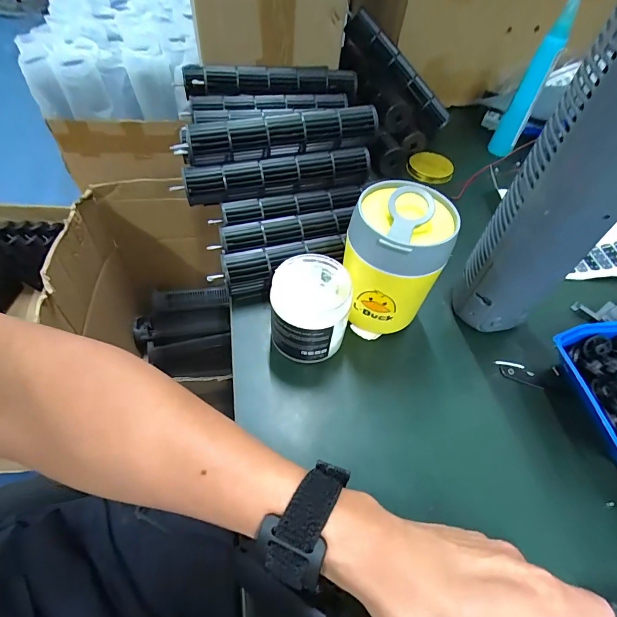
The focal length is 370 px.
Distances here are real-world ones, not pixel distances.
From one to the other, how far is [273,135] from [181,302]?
80.3cm

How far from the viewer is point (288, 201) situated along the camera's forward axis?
462mm

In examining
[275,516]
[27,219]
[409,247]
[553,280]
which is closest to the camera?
[275,516]

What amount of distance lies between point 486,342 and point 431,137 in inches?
17.27

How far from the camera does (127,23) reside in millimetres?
946

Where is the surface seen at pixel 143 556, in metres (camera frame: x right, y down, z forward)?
(-0.167, 0.251, 0.372)

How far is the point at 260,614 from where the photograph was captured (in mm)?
228

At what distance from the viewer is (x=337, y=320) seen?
323mm

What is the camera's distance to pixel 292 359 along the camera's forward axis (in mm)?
365

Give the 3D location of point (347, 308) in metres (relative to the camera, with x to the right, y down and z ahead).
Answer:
(0.034, 0.000, 0.324)

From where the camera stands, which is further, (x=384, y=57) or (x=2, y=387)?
(x=384, y=57)

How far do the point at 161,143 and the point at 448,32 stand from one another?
759mm

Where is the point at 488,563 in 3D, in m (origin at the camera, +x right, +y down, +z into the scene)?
(0.094, 0.133, 0.193)

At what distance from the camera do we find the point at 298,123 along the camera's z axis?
0.451m

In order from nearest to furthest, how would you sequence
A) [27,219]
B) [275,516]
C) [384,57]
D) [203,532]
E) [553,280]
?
[275,516], [553,280], [203,532], [384,57], [27,219]

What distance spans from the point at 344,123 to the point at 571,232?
0.950 feet

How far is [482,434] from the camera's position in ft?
1.142

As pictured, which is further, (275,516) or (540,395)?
(540,395)

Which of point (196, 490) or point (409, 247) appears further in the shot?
point (409, 247)

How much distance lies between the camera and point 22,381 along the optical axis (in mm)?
214

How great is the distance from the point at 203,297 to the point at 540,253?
38.44 inches

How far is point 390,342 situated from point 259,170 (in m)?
0.258

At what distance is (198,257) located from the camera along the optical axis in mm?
1090
